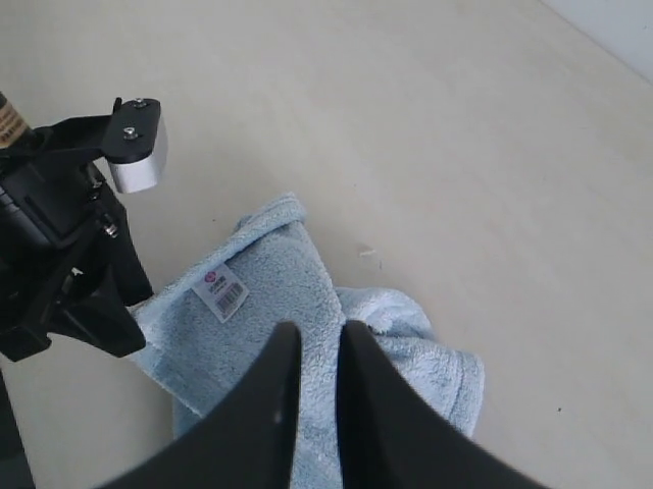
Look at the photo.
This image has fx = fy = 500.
* **the light-blue towel at 275,295 fingertip range (inches):** 9
